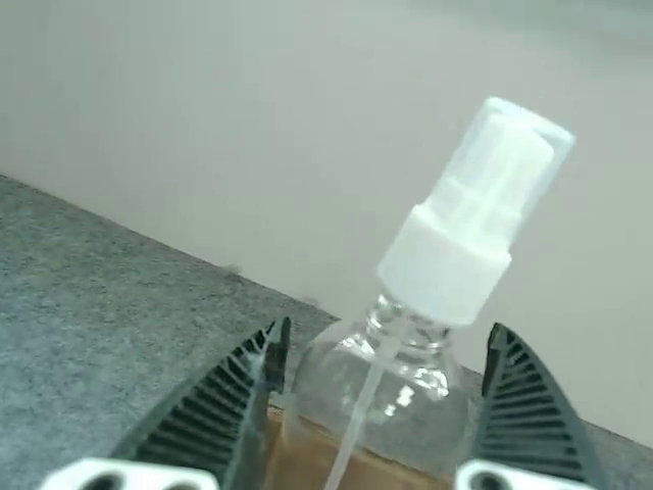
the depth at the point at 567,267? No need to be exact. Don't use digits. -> two hundred sixty-five millimetres
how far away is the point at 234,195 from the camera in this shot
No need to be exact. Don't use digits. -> three hundred twenty-eight millimetres
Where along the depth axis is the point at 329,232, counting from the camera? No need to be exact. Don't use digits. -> three hundred nine millimetres
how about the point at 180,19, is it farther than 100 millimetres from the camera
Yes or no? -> yes
